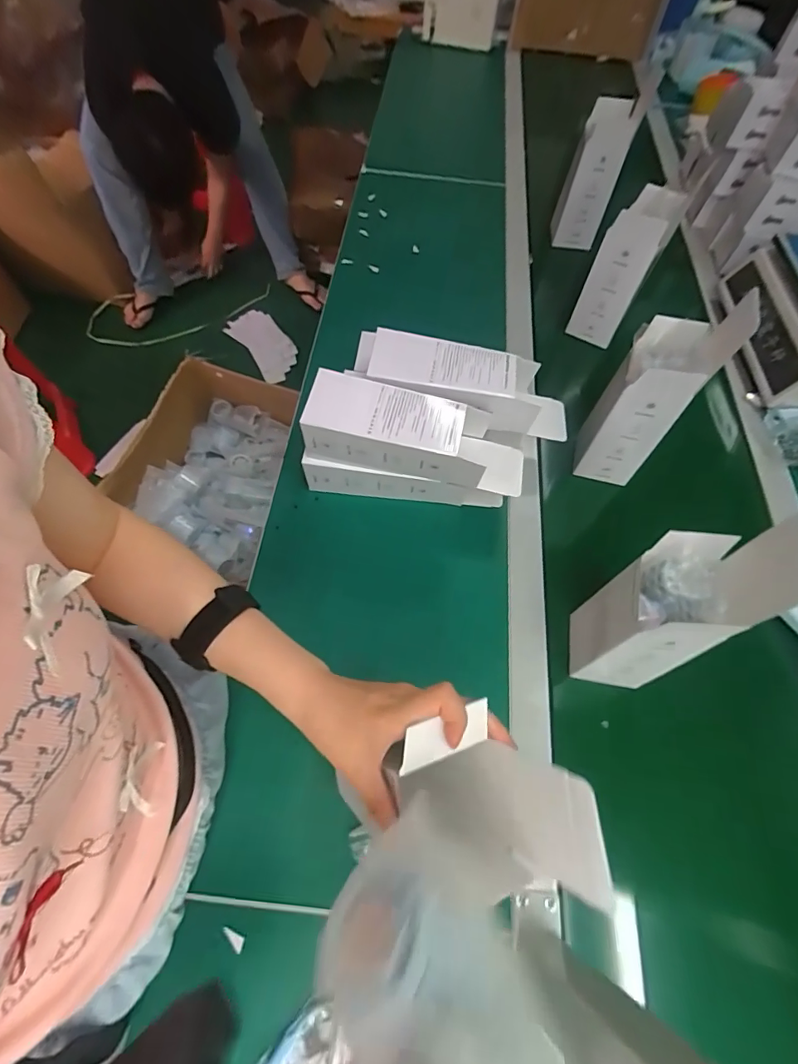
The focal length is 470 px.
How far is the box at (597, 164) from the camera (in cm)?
83.9
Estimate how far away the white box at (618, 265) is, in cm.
71.0
